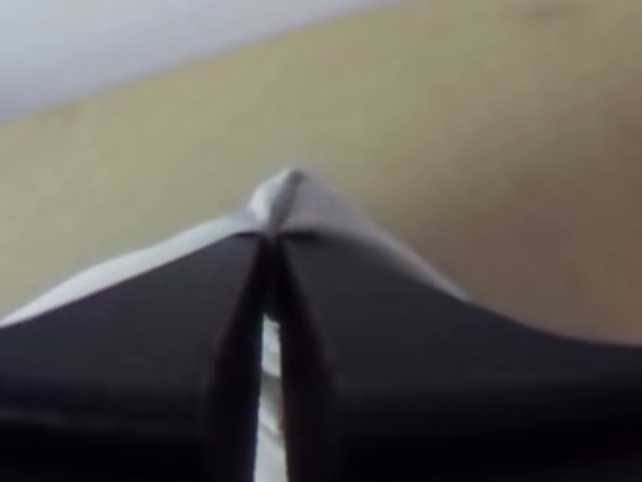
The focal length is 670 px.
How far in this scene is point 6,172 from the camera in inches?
15.67

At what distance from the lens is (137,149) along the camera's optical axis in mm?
356

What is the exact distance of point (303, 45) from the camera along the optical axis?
0.341 meters

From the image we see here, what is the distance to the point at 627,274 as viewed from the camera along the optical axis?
0.695ft

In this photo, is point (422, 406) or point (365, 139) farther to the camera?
point (365, 139)

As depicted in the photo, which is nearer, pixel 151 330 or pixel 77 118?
pixel 151 330

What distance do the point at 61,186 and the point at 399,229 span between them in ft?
0.684

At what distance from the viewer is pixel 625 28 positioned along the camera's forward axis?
25.7 centimetres

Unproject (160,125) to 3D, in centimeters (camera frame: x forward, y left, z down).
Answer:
(35.7, 8.8, -6.2)

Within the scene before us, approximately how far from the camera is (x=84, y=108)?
39.8cm

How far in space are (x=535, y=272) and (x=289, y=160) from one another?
12.7 cm

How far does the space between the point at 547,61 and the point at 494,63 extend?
0.024 metres

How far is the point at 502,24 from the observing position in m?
0.290

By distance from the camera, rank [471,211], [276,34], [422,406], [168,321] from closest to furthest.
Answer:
[422,406], [168,321], [471,211], [276,34]

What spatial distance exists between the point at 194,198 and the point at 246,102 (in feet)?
0.192

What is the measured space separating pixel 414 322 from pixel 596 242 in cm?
18.1

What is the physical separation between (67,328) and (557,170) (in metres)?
0.219

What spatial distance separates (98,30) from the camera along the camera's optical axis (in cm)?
38.7

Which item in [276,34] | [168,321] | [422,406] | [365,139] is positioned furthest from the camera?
[276,34]

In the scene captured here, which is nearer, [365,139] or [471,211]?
[471,211]

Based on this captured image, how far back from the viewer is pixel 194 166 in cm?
33.0

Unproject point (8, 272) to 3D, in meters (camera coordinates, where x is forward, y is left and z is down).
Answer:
(0.347, 0.171, 0.024)

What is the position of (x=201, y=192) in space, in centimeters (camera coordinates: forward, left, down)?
(31.7, 5.7, -2.3)
